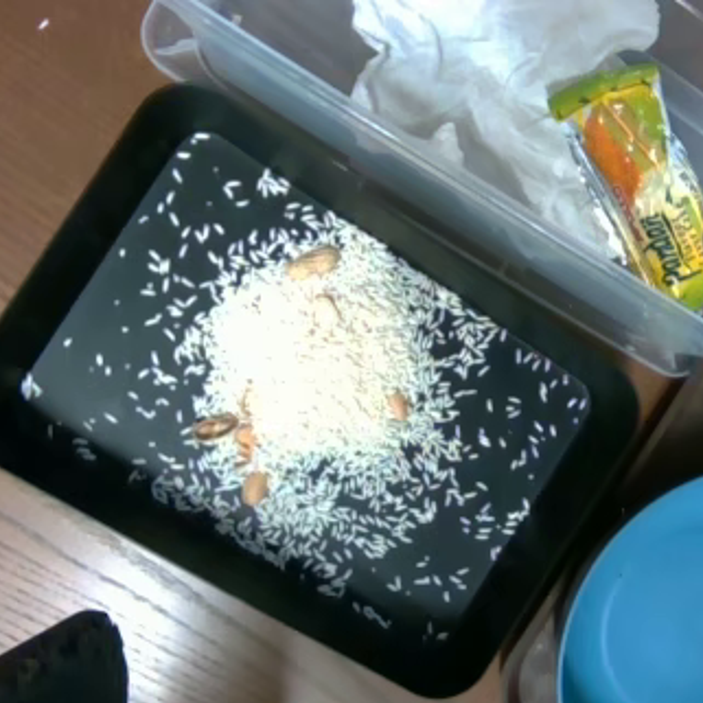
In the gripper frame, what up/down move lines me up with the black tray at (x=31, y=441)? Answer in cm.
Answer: down: 9.6
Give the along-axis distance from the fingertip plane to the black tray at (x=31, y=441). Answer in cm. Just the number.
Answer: 22.2
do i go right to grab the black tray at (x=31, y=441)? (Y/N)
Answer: N
